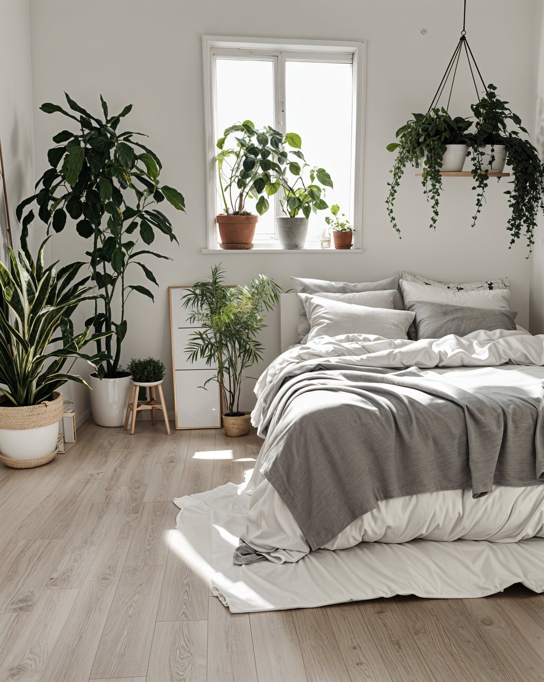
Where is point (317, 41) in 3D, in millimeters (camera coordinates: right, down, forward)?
(305, -2021, 4031)

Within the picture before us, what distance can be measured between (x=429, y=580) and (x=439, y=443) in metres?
0.48

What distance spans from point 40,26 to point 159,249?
1.59m

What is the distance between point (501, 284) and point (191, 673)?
11.4 ft

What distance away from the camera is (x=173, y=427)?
4.09m

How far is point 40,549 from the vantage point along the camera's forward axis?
2365 mm

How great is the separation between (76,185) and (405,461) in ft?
8.14

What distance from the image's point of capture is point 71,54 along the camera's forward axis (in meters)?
3.88

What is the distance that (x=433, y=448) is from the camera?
2217mm

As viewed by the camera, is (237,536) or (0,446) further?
(0,446)

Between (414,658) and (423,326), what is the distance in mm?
2314

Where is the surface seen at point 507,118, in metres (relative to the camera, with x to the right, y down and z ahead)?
(1.66, -1.57, 4.22)

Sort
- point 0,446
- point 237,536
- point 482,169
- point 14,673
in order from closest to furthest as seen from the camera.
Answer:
point 14,673 < point 237,536 < point 0,446 < point 482,169

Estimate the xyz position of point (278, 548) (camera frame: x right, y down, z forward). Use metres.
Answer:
(0.02, 0.77, 2.21)

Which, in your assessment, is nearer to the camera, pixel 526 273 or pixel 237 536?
pixel 237 536

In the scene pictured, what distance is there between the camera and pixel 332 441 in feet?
7.22

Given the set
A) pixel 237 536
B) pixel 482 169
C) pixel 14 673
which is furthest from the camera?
pixel 482 169

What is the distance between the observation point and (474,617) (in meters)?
1.92

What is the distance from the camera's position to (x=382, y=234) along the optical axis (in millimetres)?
4309

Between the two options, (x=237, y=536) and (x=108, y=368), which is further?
(x=108, y=368)

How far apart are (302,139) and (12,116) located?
1.91 metres

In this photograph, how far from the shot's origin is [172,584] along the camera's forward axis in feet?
6.94

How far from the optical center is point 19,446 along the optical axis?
3227 mm
